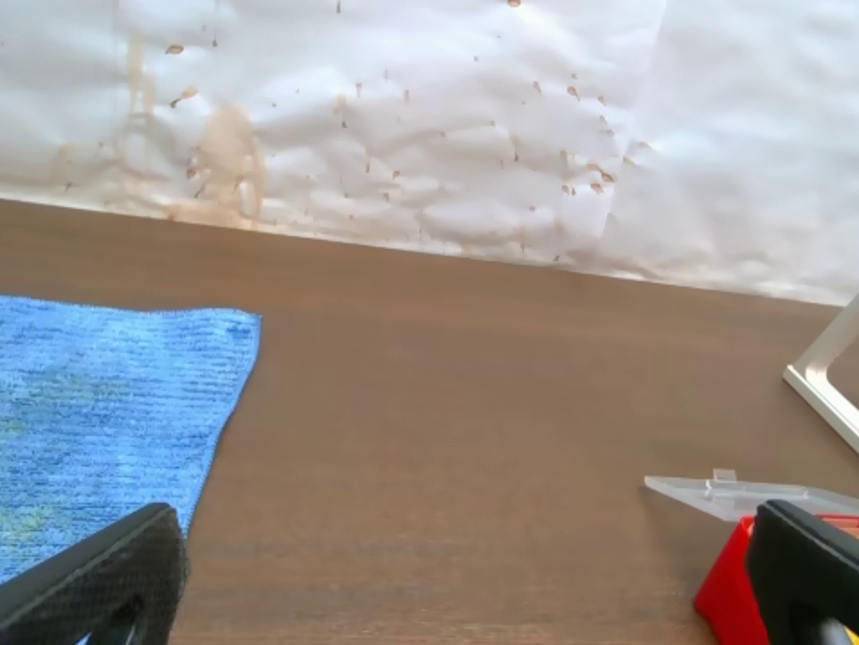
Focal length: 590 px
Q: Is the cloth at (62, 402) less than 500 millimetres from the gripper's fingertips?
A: yes
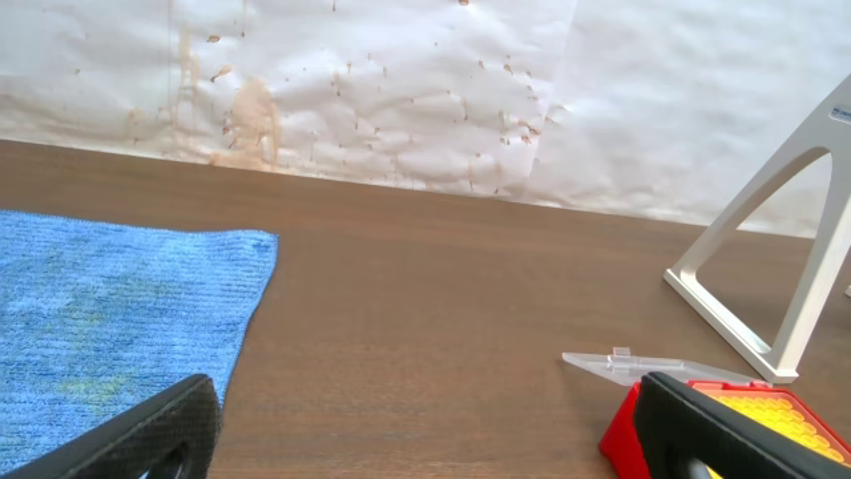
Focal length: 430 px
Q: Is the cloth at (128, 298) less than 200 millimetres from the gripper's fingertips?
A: no
